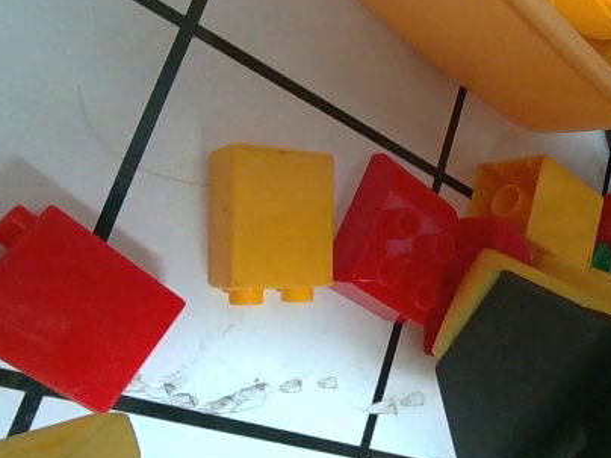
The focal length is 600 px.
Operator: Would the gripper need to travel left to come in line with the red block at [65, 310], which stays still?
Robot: Yes.
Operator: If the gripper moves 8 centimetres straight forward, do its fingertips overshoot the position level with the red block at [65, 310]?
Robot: Yes.
